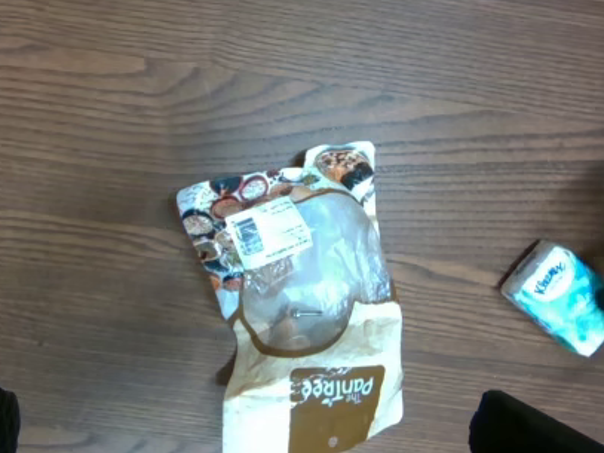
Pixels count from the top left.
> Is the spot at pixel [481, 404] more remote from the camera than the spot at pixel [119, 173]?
No
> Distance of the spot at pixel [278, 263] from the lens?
The spot at pixel [278, 263] appears at a camera distance of 0.327 m.
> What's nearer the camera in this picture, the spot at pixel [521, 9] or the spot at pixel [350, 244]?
Of the spot at pixel [521, 9] and the spot at pixel [350, 244], the camera is closer to the spot at pixel [350, 244].
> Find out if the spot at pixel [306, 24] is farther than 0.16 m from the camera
Yes
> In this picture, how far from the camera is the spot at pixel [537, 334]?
The camera is separated from the spot at pixel [537, 334] by 0.406 m.
